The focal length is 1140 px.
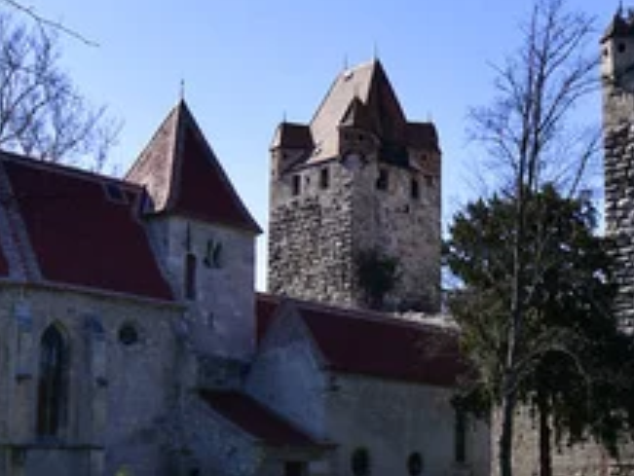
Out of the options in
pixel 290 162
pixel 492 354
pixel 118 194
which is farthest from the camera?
pixel 290 162

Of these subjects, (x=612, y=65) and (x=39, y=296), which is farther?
(x=612, y=65)

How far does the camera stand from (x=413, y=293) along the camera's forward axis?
54.2 meters

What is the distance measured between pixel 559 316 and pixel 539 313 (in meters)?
0.61

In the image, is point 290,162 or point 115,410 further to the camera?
point 290,162

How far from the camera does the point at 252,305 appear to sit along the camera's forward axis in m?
37.6

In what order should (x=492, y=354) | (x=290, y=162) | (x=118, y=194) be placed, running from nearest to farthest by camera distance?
(x=492, y=354) → (x=118, y=194) → (x=290, y=162)

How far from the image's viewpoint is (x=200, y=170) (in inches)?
1485

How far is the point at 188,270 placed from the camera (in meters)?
35.9

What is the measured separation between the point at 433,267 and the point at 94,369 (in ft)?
85.9

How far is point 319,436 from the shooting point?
34.2 m

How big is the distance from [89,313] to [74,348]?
40.2 inches

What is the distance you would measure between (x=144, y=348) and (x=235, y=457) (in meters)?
4.21

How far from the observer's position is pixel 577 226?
106 feet

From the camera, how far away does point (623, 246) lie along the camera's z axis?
36363 millimetres

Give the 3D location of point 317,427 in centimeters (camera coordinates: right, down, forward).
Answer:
(3, 565, 3435)

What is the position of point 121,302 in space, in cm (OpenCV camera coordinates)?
(-535, 184, 3363)

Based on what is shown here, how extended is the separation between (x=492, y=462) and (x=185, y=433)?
11528 millimetres

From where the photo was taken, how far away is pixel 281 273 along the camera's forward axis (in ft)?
185

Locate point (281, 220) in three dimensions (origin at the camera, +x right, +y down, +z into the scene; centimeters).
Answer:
(-156, -82, 5635)

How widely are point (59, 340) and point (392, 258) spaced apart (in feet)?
76.0

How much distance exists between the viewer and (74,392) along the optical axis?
106 ft
